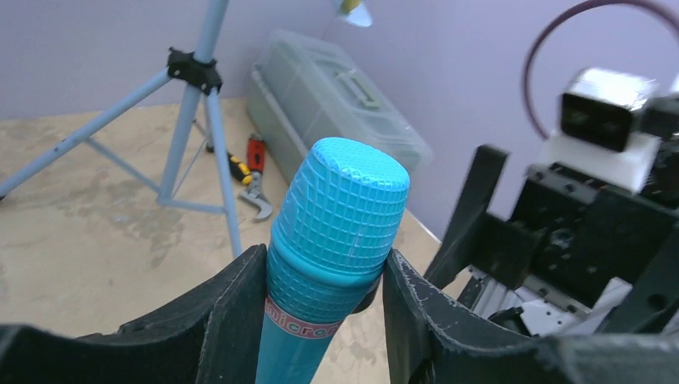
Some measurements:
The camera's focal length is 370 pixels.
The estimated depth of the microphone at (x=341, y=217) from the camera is 11.7 cm.
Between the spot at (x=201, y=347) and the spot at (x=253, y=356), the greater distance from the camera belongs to the spot at (x=253, y=356).
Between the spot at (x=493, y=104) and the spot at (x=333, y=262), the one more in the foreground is the spot at (x=333, y=262).
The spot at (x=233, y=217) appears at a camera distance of 48.0 cm.
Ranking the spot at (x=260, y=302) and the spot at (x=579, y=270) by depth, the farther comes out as the spot at (x=579, y=270).
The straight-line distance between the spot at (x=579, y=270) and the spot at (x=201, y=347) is 25.0 cm.
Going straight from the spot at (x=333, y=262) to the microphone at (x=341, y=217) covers 1.6 cm.
